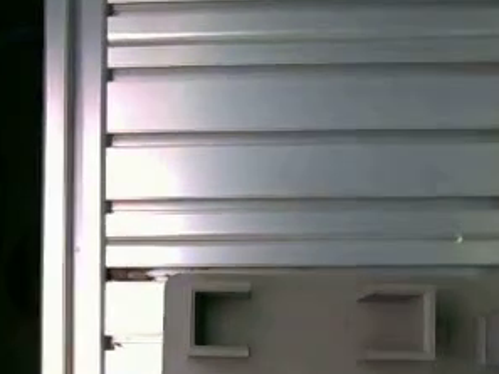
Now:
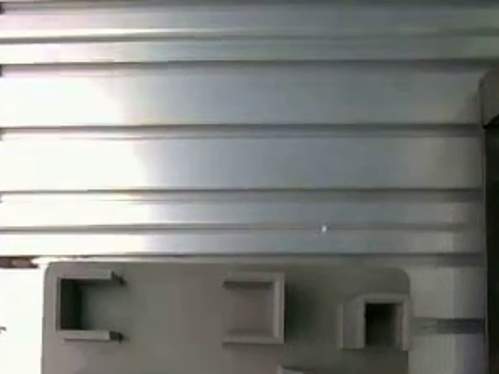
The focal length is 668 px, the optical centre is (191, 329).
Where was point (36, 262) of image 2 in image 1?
[152, 274]
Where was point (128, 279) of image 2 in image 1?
[256, 292]
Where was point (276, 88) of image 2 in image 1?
[407, 91]
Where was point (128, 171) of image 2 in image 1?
[253, 179]
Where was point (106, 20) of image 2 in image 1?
[227, 22]
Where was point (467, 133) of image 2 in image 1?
out of view
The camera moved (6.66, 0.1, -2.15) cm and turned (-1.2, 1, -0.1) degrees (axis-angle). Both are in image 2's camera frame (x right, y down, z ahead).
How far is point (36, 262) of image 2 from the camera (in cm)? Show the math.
Same point in image 1: (152, 274)
Lens distortion: small
Without the rotation = (152, 274) rotated by (1.2, -1, 0.1) degrees = (140, 260)
Disparity in x = 140 - 36 = 104 px
Pixels from centre = 140 - 191 = -51 px
Depth = (focal length * move right - pixels from centre * move ahead) / disparity = (668 * 6.66 - (-51) * (-2.15)) / 104 = (4448.88 - 109.65) / 104 = 4339.23 / 104 = 41.7 cm
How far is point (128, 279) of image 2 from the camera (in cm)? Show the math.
Same point in image 1: (256, 292)
Lens distortion: small
Without the rotation = (256, 292) rotated by (1.2, -1, 0.1) degrees = (244, 278)
Disparity in x = 244 - 128 = 116 px
Pixels from centre = 244 - 191 = 53 px
Depth = (focal length * move right - pixels from centre * move ahead) / disparity = (668 * 6.66 - 53 * (-2.15)) / 116 = (4448.88 - (-113.95)) / 116 = 4562.83 / 116 = 39.3 cm
